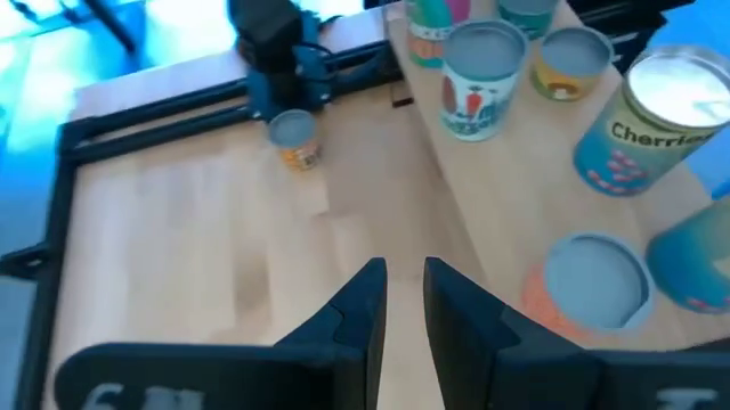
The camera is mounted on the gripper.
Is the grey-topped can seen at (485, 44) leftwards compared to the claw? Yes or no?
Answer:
No.
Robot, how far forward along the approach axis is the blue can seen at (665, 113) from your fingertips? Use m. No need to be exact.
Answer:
0.14 metres.
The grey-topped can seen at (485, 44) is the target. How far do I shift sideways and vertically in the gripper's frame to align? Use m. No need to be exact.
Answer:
Right 0.08 metres, then up 0.08 metres.
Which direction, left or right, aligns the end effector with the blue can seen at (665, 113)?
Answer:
Right.
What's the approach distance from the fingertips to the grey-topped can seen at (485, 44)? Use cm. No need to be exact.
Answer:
22 centimetres.
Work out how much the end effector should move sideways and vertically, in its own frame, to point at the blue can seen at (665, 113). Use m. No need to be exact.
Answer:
Right 0.18 metres, then up 0.03 metres.
